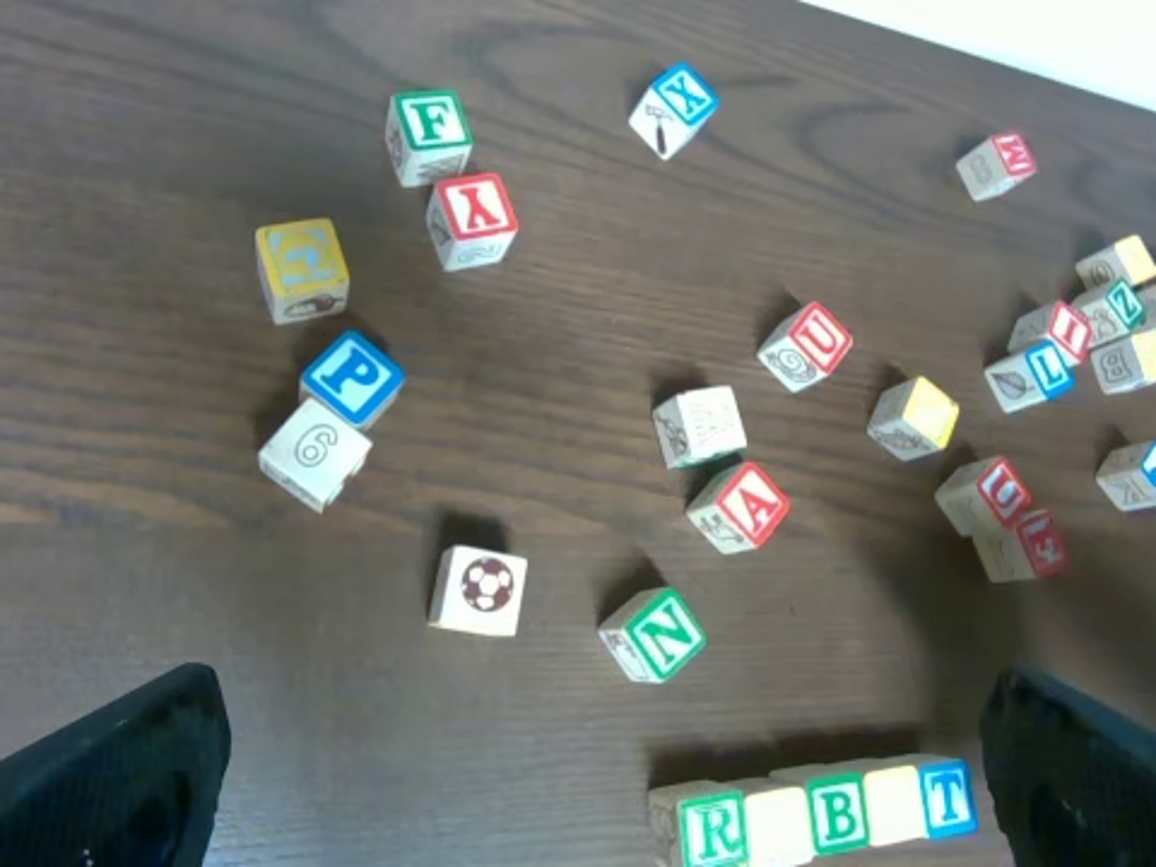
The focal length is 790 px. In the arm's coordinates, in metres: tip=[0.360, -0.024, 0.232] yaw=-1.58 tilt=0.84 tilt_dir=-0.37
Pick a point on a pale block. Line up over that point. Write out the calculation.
Pale block: at (482, 576)
Going straight down, the gripper lands at: (368, 694)
Offset right in the picture ≈ 0.036 m
Offset up in the picture ≈ 0.044 m
Picture right, in the arm's axes = (cos(yaw), sin(yaw)) = (cos(-1.58), sin(-1.58)) = (-0.009, -1.000)
Picture up, in the arm's axes = (-sin(yaw), cos(yaw)) = (1.000, -0.009)
Move = offset right · picture right + offset up · picture up = 0.036 · (-0.009, -1.000) + 0.044 · (1.000, -0.009) = (0.044, -0.036) m
Target = tip + move = (0.360, -0.024) + (0.044, -0.036) = (0.404, -0.060) m
Length of the move = √(0.044² + (-0.036)²) = 0.057 m
Lined up to begin with (within 0.02 m)? 0.057 ≥ 0.02, so no
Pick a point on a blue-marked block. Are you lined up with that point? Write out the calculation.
Blue-marked block: at (355, 376)
Going straight down, the gripper lands at: (368, 694)
Offset right in the picture ≈ -0.020 m
Offset up in the picture ≈ 0.119 m
Picture right, in the arm's axes = (cos(yaw), sin(yaw)) = (cos(-1.58), sin(-1.58)) = (-0.009, -1.000)
Picture up, in the arm's axes = (-sin(yaw), cos(yaw)) = (1.000, -0.009)
Move = offset right · picture right + offset up · picture up = -0.020 · (-0.009, -1.000) + 0.119 · (1.000, -0.009) = (0.119, 0.019) m
Target = tip + move = (0.360, -0.024) + (0.119, 0.019) = (0.479, -0.005) m
Length of the move = √(0.119² + 0.019²) = 0.121 m
Lined up (within 0.02 m)? 0.121 ≥ 0.02, so no
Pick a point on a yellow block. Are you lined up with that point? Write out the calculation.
Yellow block: at (299, 256)
Going straight down, the gripper lands at: (368, 694)
Offset right in the picture ≈ -0.047 m
Offset up in the picture ≈ 0.167 m
Picture right, in the arm's axes = (cos(yaw), sin(yaw)) = (cos(-1.58), sin(-1.58)) = (-0.009, -1.000)
Picture up, in the arm's axes = (-sin(yaw), cos(yaw)) = (1.000, -0.009)
Move = offset right · picture right + offset up · picture up = -0.047 · (-0.009, -1.000) + 0.167 · (1.000, -0.009) = (0.167, 0.045) m
Target = tip + move = (0.360, -0.024) + (0.167, 0.045) = (0.527, 0.021) m
Length of the move = √(0.167² + 0.045²) = 0.173 m
Lined up (within 0.02 m)? 0.173 ≥ 0.02, so no
